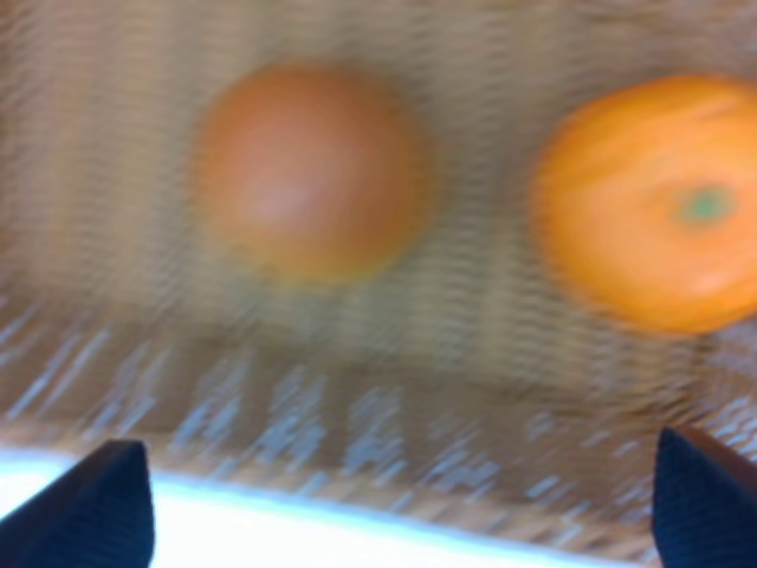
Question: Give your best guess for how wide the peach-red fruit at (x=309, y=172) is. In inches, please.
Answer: 2.7 in

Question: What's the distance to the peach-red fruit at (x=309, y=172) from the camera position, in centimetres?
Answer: 19.9 cm

